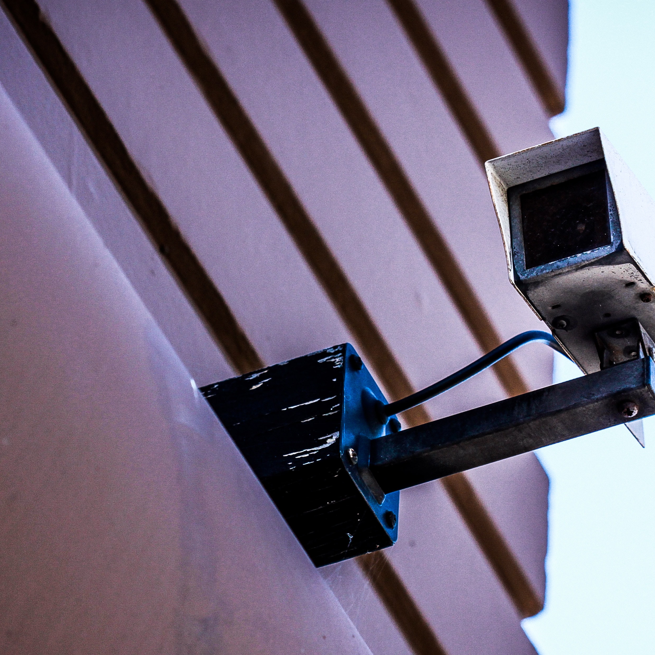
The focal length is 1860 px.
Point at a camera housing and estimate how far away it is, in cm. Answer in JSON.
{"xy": [612, 267], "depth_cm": 157.4}
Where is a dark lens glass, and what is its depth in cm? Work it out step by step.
Position in the image: (564, 219)
Edges: (525, 249), (605, 188)
Apparent size = √((605 − 525)² + (249 − 188)²) = 101 px
Physical size ≈ 8.8 cm
Distance from the camera = focal length × physical size / apparent size = 1860 × 8.8 / 101 = 162.1 cm
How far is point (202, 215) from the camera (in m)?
1.837
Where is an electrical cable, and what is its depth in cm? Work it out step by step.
Position in the image: (470, 372)
Edges: (379, 414), (552, 334)
Apparent size = √((552 − 379)² + (414 − 334)²) = 191 px
Physical size ≈ 17.5 cm
Distance from the camera = focal length × physical size / apparent size = 1860 × 17.5 / 191 = 170.4 cm
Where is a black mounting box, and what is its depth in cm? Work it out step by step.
Position in the image: (315, 448)
Edges: (275, 366), (364, 552)
Apparent size = √((364 − 275)² + (552 − 366)²) = 206 px
Physical size ≈ 18.4 cm
Distance from the camera = focal length × physical size / apparent size = 1860 × 18.4 / 206 = 166.1 cm
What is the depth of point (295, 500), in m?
1.656
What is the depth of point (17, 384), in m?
1.264
